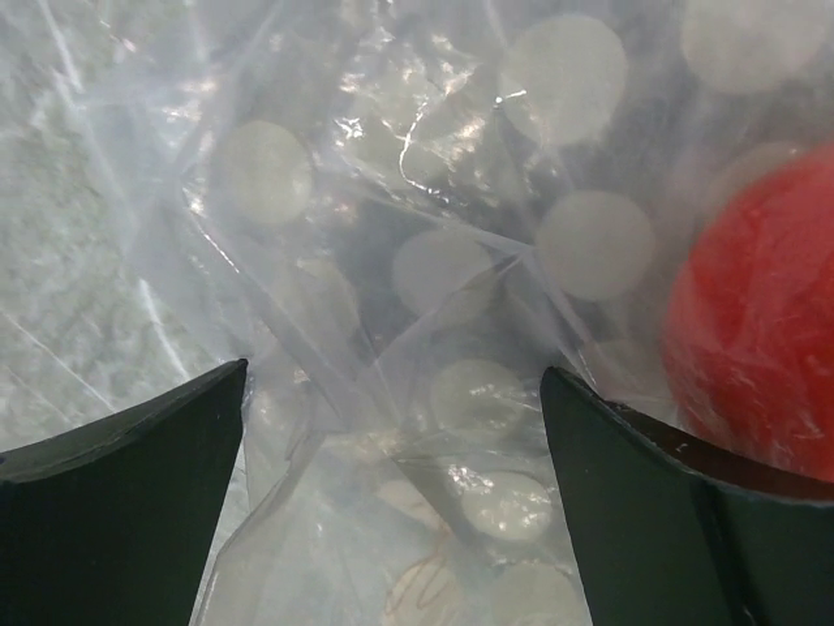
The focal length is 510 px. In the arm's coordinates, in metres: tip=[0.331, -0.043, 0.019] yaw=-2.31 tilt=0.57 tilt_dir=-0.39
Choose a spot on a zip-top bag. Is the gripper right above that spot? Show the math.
Zip-top bag: pixel (430, 261)
Spot straight below the gripper: (404, 360)
Error right in the image ≈ 0.008 m
Error up in the image ≈ 0.033 m
Image right, in the arm's axes = (cos(yaw), sin(yaw)) = (cos(-2.31), sin(-2.31)) = (-0.674, -0.739)
Image up, in the arm's axes = (-sin(yaw), cos(yaw)) = (0.739, -0.674)
Move = error right · image right + error up · image up = 0.008 · (-0.674, -0.739) + 0.033 · (0.739, -0.674) = (0.019, -0.028) m
Goal = tip + move = (0.331, -0.043) + (0.019, -0.028) = (0.350, -0.071) m
Length of the move = √(0.019² + (-0.028)²) = 0.034 m
Lined up (within 0.02 m)? 0.034 ≥ 0.02, so no
